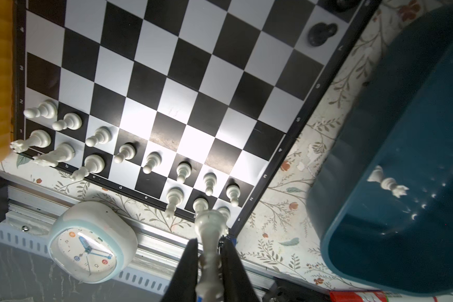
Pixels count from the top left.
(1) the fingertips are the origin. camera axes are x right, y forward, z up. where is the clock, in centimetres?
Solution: (-15.1, 13.0, -6.3)
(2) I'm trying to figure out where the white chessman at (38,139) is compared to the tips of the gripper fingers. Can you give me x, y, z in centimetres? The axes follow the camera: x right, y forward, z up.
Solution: (-17.7, 8.6, 6.0)
